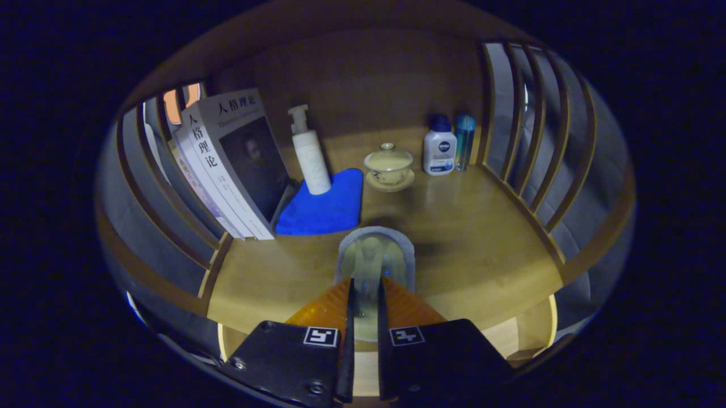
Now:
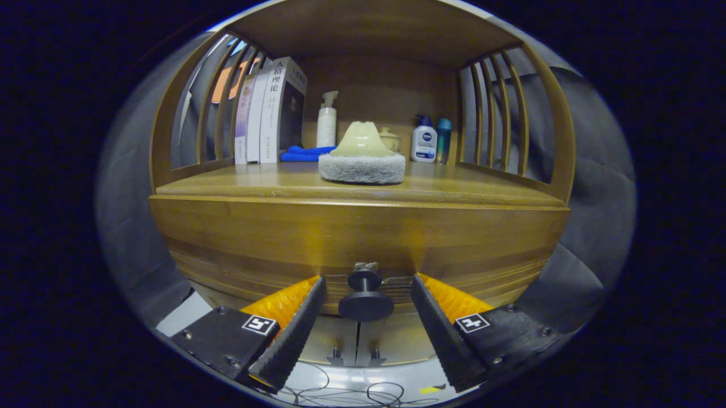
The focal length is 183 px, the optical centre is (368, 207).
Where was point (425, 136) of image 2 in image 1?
[442, 146]
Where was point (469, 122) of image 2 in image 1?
[498, 118]
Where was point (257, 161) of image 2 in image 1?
[253, 237]
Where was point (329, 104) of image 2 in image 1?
[302, 126]
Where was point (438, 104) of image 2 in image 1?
[457, 91]
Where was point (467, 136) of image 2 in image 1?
[494, 135]
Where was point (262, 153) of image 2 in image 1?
[253, 231]
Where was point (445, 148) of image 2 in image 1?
[465, 151]
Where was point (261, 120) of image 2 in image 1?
[228, 202]
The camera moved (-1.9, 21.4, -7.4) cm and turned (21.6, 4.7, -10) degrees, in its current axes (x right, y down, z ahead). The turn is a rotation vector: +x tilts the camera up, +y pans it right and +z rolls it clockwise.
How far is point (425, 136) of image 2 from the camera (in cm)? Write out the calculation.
In image 1: (442, 146)
Lens distortion: too large to triangulate
Estimated depth ≈ 40.0 cm
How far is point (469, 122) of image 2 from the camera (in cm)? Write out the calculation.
In image 1: (498, 118)
Lens distortion: too large to triangulate
Estimated depth ≈ 36.9 cm
